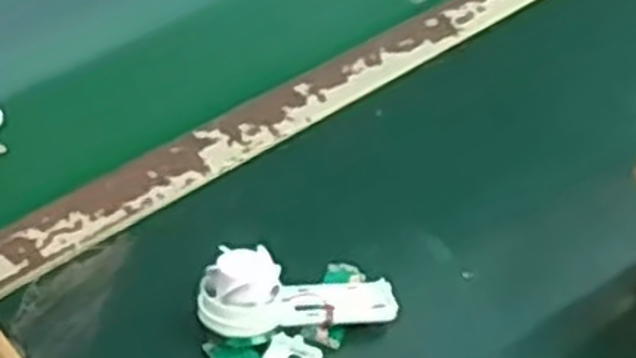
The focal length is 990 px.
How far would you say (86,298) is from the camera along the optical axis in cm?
48.1

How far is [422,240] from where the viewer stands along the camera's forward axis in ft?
1.746

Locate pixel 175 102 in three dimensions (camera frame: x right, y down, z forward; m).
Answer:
(-0.101, -0.054, 0.694)

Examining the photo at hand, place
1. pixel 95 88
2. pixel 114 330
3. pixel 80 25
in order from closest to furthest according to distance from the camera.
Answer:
pixel 114 330, pixel 95 88, pixel 80 25

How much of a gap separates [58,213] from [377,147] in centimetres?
18.8

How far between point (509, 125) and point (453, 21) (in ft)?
0.369

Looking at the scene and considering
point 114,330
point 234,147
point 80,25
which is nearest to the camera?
point 114,330

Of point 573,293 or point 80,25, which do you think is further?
point 80,25

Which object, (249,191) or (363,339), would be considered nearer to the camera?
(363,339)

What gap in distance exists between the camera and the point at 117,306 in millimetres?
477

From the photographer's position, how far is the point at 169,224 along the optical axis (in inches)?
20.42

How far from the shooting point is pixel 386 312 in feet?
1.588

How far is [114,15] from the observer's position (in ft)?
2.488

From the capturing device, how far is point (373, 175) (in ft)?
1.858

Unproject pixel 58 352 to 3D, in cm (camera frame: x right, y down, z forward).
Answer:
(-12.3, 8.3, 45.7)

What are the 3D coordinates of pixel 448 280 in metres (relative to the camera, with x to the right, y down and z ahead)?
(0.066, 0.051, 0.512)

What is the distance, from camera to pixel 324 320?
46.9 cm

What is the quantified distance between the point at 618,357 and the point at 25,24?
470 mm

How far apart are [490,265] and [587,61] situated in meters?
0.207

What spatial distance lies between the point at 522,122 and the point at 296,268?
188mm

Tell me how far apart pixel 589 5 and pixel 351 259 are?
30.6 centimetres

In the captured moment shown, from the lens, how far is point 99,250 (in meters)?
0.506

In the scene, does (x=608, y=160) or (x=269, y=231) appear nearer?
(x=269, y=231)
